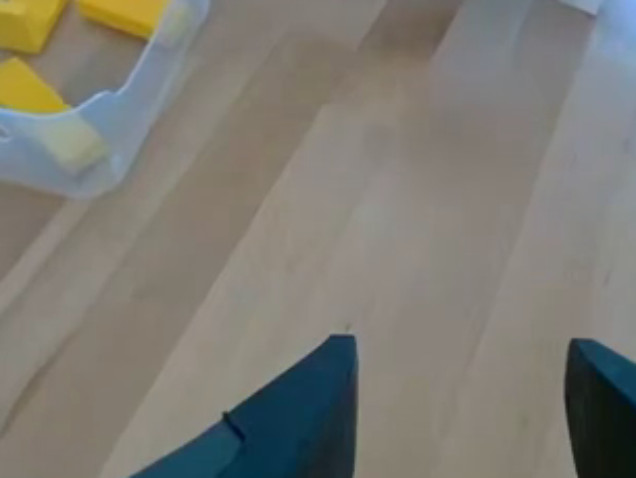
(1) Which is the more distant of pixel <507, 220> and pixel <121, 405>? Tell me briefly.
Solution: I'd go with pixel <507, 220>.
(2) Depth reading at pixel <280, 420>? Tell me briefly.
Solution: Depth: 0.075 metres.
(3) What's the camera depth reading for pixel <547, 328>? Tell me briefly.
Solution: 0.358 metres.
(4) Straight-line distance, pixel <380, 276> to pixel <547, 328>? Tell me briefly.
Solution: About 0.096 metres.
